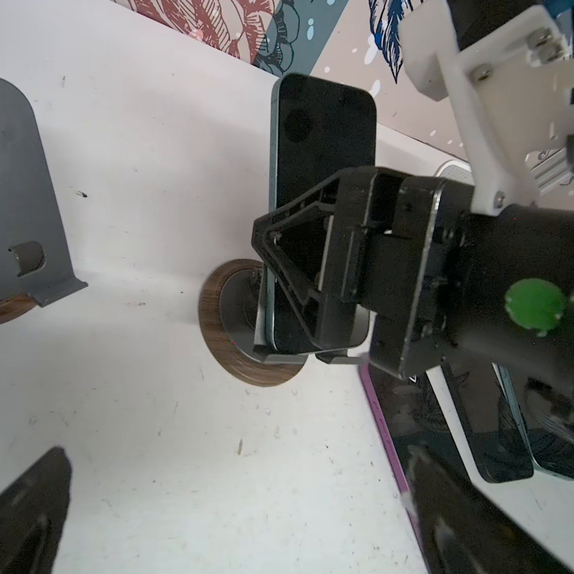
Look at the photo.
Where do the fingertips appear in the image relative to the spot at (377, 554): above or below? above
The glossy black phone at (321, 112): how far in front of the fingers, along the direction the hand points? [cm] about 15.1 cm
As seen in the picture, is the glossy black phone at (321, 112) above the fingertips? yes
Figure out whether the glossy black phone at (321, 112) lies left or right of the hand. right
